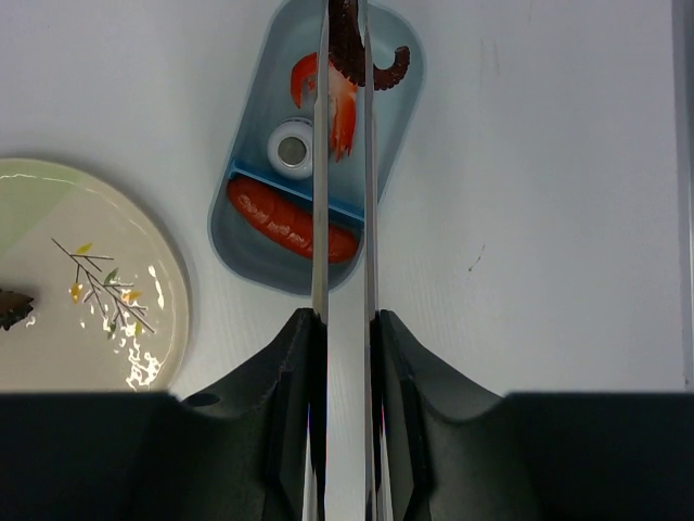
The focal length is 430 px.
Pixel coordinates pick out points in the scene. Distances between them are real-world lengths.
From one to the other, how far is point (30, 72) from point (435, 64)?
10.84 inches

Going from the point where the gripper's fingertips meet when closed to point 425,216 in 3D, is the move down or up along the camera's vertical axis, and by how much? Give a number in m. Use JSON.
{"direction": "up", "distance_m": 0.056}

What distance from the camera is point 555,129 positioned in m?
0.319

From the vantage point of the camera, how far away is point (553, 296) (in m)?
0.341

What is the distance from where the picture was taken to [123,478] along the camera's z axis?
31 mm

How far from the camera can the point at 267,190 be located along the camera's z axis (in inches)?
11.00

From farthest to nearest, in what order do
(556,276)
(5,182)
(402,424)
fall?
(556,276)
(5,182)
(402,424)

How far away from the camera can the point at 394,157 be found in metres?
0.308

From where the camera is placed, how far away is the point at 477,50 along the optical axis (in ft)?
1.000

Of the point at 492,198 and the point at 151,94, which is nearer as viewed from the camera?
the point at 151,94

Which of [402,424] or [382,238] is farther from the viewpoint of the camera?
[382,238]

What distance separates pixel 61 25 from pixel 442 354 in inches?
14.01

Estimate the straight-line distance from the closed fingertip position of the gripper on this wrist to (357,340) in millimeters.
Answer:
186

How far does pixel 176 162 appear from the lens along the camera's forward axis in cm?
29.7

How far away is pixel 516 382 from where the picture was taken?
0.350 metres

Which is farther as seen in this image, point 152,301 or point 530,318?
point 530,318

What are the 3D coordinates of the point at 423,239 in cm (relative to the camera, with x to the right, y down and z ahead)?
(5.5, -2.0, 32.3)

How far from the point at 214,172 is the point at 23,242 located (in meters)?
0.139

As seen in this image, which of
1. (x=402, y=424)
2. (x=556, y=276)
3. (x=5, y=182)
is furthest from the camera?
(x=556, y=276)

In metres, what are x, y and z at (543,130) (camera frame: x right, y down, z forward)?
(0.145, -0.101, 0.318)

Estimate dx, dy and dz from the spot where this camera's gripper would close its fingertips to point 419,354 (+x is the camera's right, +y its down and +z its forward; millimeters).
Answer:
(18, 2, -48)

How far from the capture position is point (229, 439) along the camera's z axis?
46mm

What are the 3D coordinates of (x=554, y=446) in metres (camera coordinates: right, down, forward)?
(0.015, 0.014, 0.032)

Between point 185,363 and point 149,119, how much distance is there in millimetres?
177

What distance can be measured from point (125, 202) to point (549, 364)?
1.142 ft

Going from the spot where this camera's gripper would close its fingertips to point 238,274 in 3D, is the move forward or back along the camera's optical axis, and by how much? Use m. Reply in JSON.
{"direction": "forward", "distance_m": 0.122}

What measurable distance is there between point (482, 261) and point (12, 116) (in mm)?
347
